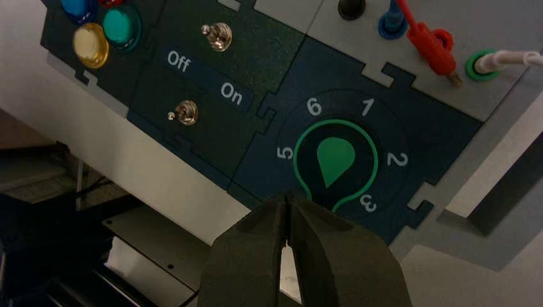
Give a pixel on a knob, and its distance along the optical axis in mm.
(335,160), 133 millimeters
I'd like the distance from the camera to pixel (449,17). Use mm. Tell me briefly.
That's 126 millimeters.
Find the distance between pixel (307,204) and pixel (109,67). Use mm. Tell me briefly.
Just about 185 millimeters.
